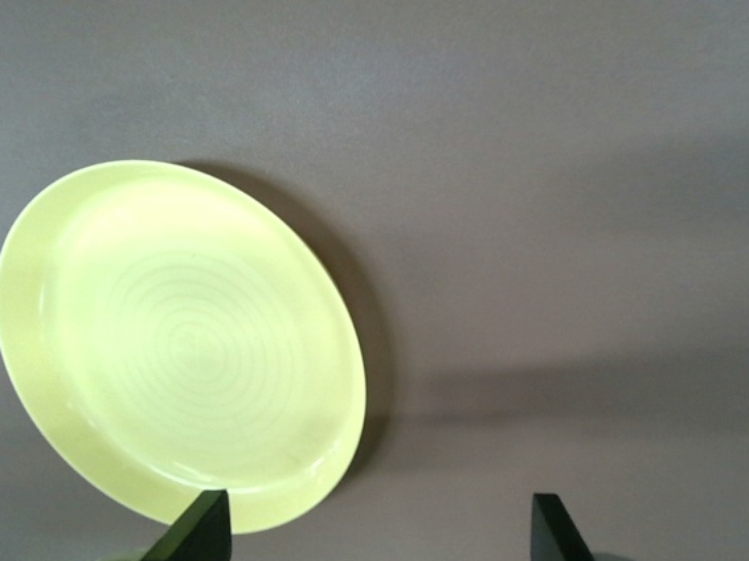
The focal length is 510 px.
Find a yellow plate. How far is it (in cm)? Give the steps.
Pixel: (176, 334)
Opposite edges: (33, 199), (327, 494)
Span in pixels = √((327 − 33)² + (494 − 199)²) = 416 px
Physical span ≈ 18.6 cm
Distance = focal length × physical span / span in pixels = 510 × 18.6 / 416 = 22.8 cm
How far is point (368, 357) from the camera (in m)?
0.23
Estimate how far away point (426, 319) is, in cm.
22.3
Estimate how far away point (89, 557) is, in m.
0.32
